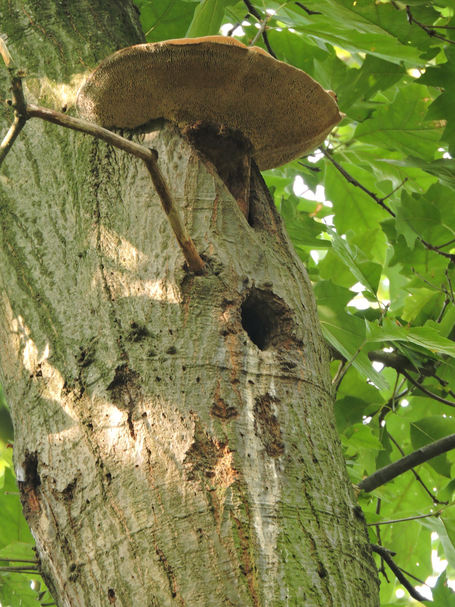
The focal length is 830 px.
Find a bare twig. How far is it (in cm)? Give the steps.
Pixel: (150, 167)
Opposite edges: (29, 103), (206, 272)
Size in the image = √((206 − 29)² + (272 − 103)²) = 245 px
Physical size ≈ 18.7 cm
Distance = focal length × physical size / size in the image = 830 × 18.7 / 245 = 63.4 cm
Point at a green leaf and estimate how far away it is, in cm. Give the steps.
Pixel: (344, 329)
Opposite edges: (319, 282), (381, 388)
Size in the image = √((381 − 319)² + (388 − 282)²) = 123 px
Physical size ≈ 14.6 cm
Distance = focal length × physical size / size in the image = 830 × 14.6 / 123 = 98.5 cm
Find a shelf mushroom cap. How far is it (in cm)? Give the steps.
Pixel: (212, 94)
Opposite edges: (90, 76), (343, 116)
Size in the image = √((343 − 90)² + (116 − 76)²) = 256 px
Physical size ≈ 24.0 cm
Distance = focal length × physical size / size in the image = 830 × 24.0 / 256 = 77.8 cm
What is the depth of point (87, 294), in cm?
71.3
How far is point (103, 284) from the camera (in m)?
0.712
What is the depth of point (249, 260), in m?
0.738
